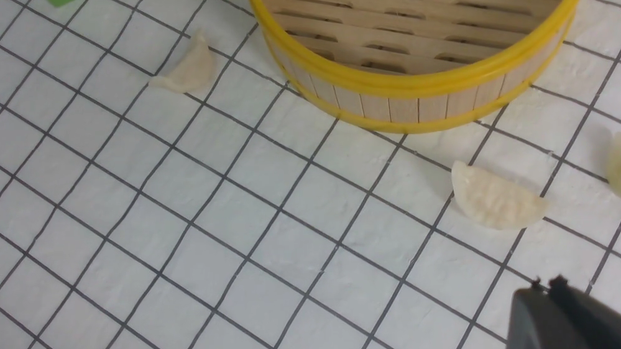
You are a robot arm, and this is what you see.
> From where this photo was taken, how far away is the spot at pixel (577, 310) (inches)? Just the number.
3.8
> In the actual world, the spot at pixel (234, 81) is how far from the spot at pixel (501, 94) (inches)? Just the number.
7.6
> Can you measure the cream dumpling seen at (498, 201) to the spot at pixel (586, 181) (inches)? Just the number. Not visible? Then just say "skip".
2.4
